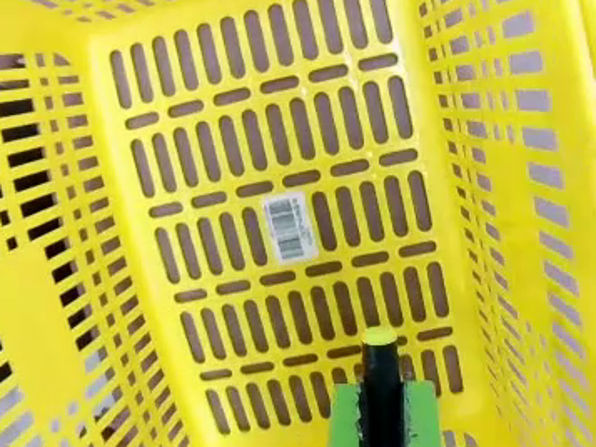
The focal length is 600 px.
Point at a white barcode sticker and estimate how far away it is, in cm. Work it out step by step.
Location: (289, 224)
Edge pixels: (282, 194), (298, 260)
Size in the image = sqrt((298 - 282)**2 + (260 - 194)**2) = 68 px
Actual size ~ 3.9 cm
Depth = focal length * actual size / size in the image = 600 * 3.9 / 68 = 34.4 cm
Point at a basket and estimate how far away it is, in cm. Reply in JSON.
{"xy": [201, 105], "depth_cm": 33.1}
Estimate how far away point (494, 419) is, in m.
0.35
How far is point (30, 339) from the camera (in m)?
0.24
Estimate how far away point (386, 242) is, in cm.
34.4
